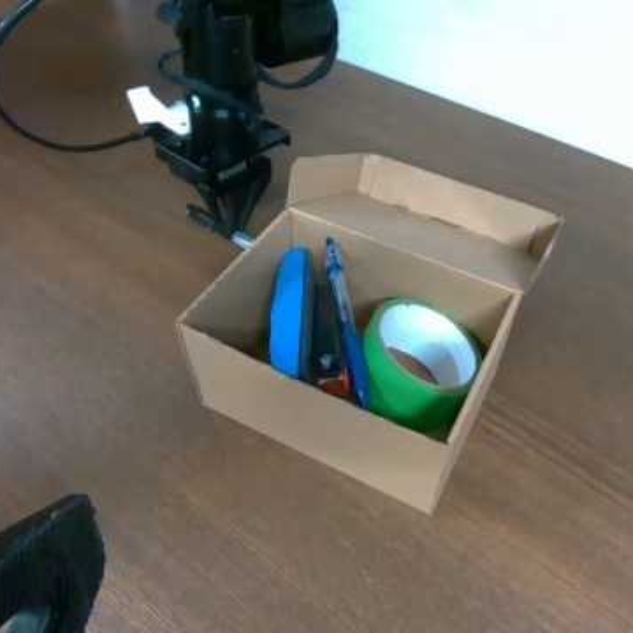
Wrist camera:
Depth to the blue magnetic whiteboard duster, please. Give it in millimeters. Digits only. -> 424
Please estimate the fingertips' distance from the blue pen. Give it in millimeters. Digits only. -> 304
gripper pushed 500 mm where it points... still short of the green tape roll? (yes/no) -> No
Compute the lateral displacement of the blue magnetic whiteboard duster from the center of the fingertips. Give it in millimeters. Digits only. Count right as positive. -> -63
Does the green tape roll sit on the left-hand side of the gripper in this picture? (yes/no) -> No
